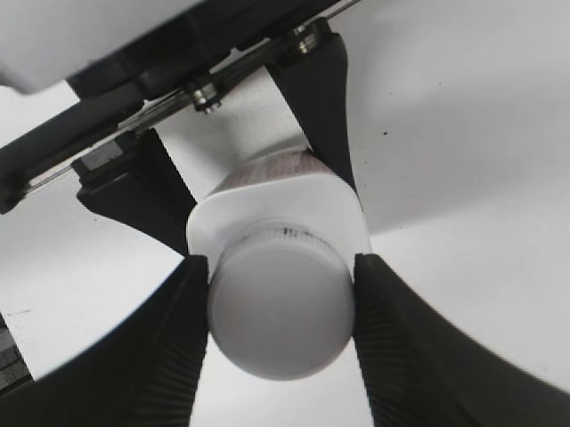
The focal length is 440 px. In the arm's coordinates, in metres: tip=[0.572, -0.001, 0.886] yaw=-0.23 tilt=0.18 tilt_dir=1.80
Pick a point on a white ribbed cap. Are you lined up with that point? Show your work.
White ribbed cap: at (279, 307)
Spot straight below the gripper: (282, 288)
Gap right in the picture ≈ 0.000 m
Gap up in the picture ≈ 0.005 m, after correcting for the viewing angle (in raw pixels, the point is below the landing spot)
Picture right, in the arm's axes = (cos(yaw), sin(yaw)) = (cos(-0.23), sin(-0.23)) = (0.974, -0.228)
Picture up, in the arm's axes = (-sin(yaw), cos(yaw)) = (0.228, 0.974)
Move = gap right × picture right + gap up × picture up = 0.000 × (0.974, -0.228) + 0.005 × (0.228, 0.974) = (0.001, 0.005) m
New position = tip + move = (0.572, -0.001) + (0.001, 0.005) = (0.573, 0.004) m
Length of the move = √(0.001² + 0.005²) = 0.005 m
Lined up (within 0.02 m)? 0.005 < 0.02, so yes
